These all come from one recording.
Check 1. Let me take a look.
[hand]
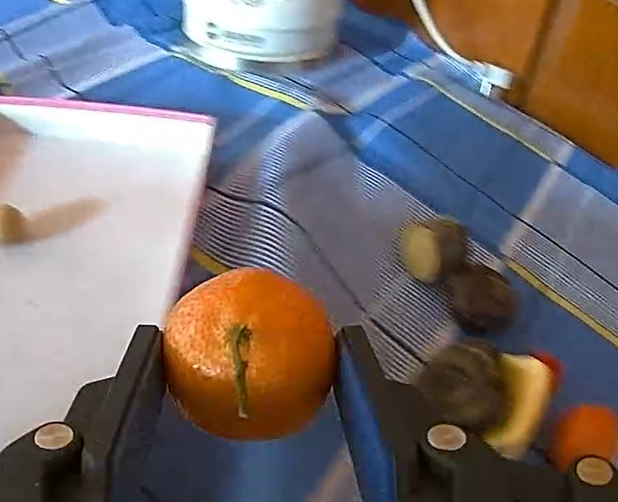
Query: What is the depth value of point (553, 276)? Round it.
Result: roughly 0.33 m
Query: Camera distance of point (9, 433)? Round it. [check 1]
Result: roughly 0.19 m
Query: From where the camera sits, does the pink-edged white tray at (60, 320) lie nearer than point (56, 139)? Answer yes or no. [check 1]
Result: yes
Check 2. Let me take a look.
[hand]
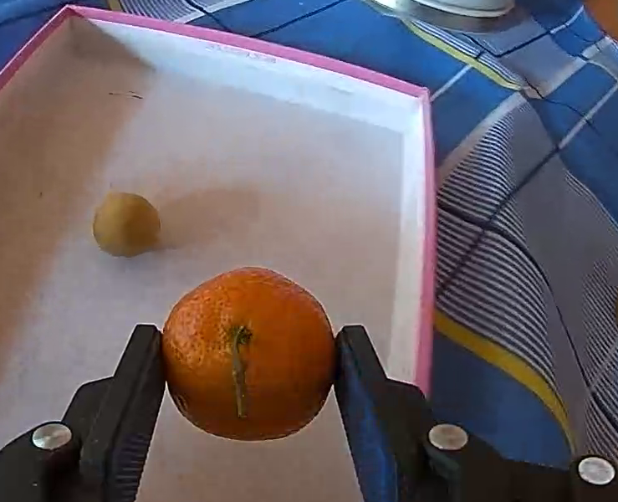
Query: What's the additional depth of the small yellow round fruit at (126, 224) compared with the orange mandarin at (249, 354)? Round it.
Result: roughly 0.07 m
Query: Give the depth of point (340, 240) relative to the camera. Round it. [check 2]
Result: roughly 0.21 m
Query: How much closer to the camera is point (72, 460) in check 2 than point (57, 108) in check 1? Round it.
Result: 0.24 m
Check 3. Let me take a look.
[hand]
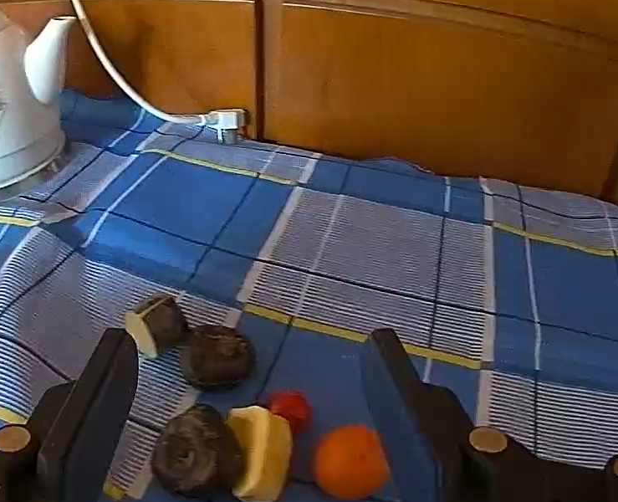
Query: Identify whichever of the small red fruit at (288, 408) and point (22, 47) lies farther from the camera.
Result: point (22, 47)
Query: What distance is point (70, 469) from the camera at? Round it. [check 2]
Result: roughly 0.07 m
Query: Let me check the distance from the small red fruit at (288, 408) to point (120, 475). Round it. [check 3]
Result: roughly 0.10 m
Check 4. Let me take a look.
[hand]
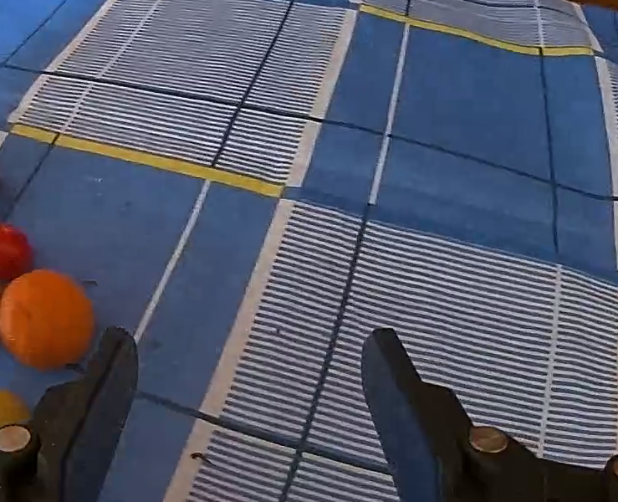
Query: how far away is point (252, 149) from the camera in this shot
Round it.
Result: roughly 0.25 m
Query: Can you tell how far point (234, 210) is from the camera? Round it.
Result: roughly 0.24 m
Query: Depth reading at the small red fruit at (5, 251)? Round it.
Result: roughly 0.20 m
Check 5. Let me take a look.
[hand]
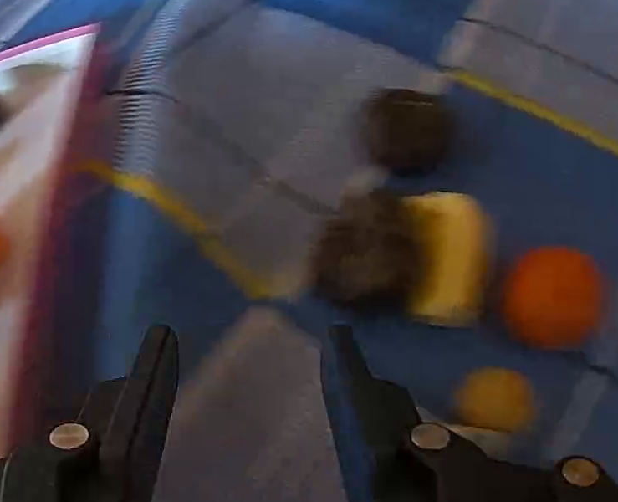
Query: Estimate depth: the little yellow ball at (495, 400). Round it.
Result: roughly 0.17 m
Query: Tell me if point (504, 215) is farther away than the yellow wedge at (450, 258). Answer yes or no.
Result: yes
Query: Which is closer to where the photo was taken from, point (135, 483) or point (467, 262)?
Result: point (135, 483)
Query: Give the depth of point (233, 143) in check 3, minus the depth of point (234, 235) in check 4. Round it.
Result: 0.29 m
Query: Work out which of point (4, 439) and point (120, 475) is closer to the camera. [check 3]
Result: point (4, 439)
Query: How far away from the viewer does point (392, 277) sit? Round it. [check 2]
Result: roughly 0.21 m
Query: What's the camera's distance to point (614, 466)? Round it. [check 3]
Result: roughly 0.07 m
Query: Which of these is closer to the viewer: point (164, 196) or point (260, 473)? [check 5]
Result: point (260, 473)
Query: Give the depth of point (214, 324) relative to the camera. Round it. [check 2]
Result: roughly 0.11 m
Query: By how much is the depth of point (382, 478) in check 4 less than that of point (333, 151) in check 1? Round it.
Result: 0.18 m
